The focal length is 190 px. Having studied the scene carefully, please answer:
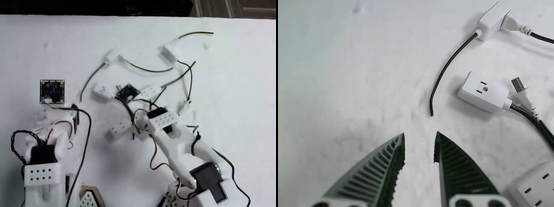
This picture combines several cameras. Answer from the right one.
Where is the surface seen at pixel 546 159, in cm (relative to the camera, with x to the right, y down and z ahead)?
(13.5, 5.8, 20.2)

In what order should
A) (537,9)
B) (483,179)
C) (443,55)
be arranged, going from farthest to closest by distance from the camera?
(537,9)
(443,55)
(483,179)

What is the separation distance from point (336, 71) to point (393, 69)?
0.078 meters

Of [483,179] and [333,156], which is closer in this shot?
[483,179]

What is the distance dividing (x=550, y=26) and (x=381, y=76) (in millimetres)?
244

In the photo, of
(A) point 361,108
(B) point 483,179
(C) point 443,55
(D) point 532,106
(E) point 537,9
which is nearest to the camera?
(B) point 483,179

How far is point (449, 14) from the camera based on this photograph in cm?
29.4

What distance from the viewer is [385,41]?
0.281 metres

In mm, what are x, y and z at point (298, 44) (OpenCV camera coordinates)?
(-175, -89, 291)

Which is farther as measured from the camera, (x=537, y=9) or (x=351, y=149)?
(x=537, y=9)

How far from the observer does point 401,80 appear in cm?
25.2

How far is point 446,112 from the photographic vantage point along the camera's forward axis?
0.230 metres

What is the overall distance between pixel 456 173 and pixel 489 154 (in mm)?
129

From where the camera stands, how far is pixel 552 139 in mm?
204

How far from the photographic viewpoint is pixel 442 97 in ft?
0.780

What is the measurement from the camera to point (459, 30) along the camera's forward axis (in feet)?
0.915

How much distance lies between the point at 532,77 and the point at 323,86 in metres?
0.266

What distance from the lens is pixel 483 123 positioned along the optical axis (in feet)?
0.726

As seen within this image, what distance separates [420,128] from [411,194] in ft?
0.225

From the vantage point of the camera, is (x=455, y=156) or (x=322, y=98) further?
(x=322, y=98)

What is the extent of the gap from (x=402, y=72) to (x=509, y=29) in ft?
0.514

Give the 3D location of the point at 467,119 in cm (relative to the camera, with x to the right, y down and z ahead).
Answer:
(5.9, 1.8, 22.5)

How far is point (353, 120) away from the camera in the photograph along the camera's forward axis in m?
0.234
